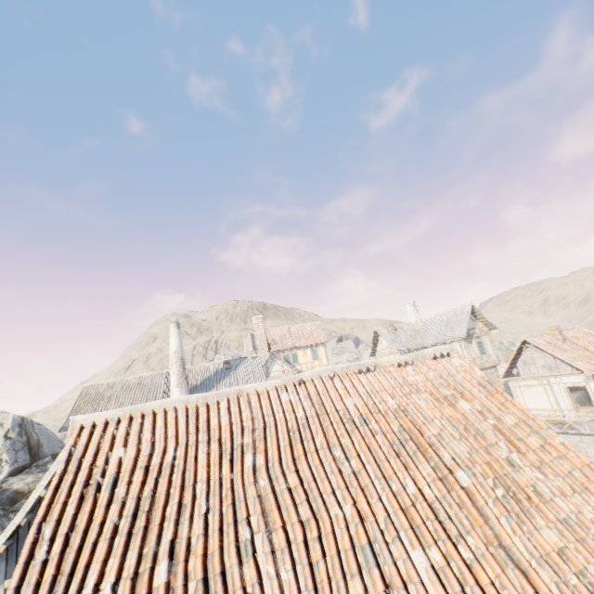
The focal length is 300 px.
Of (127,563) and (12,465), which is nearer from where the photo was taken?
(127,563)

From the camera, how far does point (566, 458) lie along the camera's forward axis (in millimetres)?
4590

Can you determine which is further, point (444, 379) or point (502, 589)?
point (444, 379)

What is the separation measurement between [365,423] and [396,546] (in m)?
1.72

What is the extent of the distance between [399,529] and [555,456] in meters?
2.87

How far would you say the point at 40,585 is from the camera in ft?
10.7

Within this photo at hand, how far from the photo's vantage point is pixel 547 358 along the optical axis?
838 inches

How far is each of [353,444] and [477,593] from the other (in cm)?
207

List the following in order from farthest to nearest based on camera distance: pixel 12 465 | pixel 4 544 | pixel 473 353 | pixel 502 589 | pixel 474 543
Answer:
pixel 473 353 → pixel 12 465 → pixel 4 544 → pixel 474 543 → pixel 502 589

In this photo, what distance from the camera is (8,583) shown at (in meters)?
4.91

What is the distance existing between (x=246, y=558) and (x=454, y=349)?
5.79 metres

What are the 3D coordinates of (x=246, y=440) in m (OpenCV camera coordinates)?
(-0.83, 2.35, 4.86)

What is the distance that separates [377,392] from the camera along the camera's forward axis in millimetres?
5754

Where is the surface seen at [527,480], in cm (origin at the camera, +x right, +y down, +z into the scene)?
(332, 264, 427)

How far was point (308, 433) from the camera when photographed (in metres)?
4.91

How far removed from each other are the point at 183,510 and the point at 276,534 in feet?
4.20

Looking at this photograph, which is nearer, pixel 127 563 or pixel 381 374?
pixel 127 563

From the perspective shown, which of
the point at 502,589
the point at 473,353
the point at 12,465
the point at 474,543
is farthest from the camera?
the point at 473,353

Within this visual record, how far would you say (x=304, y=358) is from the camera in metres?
35.1

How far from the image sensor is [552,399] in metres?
21.2

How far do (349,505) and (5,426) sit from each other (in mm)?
19893

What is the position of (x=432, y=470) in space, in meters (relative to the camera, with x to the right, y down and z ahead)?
(1.99, 2.55, 4.37)

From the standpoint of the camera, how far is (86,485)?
4191 mm
